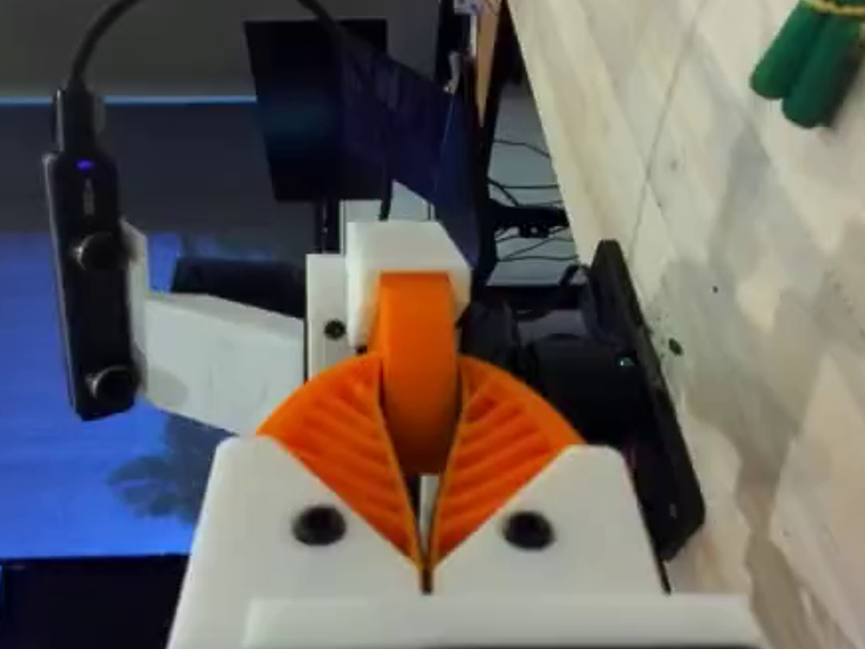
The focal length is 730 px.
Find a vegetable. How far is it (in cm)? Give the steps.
Location: (816, 54)
Endpoints: (785, 22), (858, 66)
Size in pixels = sqrt((858 - 785)**2 + (66 - 22)**2) = 85 px
Real size ~ 3.0 cm
Distance = focal length * real size / size in pixels = 730 * 3.0 / 85 = 25.8 cm
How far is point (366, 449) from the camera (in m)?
0.166
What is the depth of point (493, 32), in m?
1.303
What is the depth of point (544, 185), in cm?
262.2
